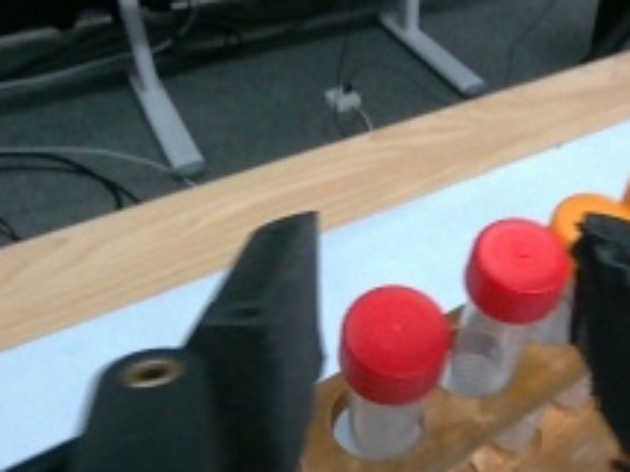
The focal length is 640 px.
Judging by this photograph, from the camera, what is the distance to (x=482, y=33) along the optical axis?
6.142ft

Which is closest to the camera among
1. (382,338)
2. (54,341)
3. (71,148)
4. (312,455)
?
(382,338)

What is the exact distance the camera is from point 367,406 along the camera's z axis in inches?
4.76

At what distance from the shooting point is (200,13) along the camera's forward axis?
2.037 meters

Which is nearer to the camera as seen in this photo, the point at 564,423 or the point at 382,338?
the point at 382,338

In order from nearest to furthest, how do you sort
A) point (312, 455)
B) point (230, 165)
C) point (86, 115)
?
1. point (312, 455)
2. point (230, 165)
3. point (86, 115)

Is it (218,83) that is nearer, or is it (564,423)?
(564,423)

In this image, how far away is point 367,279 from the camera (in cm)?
30.9

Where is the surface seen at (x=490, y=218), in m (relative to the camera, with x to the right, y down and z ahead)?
(0.095, -0.009, 0.336)

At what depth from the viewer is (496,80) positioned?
65.39 inches

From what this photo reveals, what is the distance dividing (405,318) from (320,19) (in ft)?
6.584

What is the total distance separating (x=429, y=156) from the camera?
0.415m

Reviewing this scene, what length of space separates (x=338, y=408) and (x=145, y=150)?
145.0cm

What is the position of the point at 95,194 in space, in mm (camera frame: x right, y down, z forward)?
(-462, -87, 1420)

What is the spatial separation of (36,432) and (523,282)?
228mm

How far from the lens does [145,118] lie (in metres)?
1.632

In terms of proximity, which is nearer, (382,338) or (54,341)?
(382,338)

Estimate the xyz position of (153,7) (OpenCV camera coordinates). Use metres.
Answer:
(-0.476, -0.685, 1.983)

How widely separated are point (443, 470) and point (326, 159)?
29.0 cm

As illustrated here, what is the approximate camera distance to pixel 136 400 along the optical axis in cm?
6.8

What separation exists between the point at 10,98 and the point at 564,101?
5.350 ft

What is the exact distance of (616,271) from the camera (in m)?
0.083

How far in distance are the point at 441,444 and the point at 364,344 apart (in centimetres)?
5.5
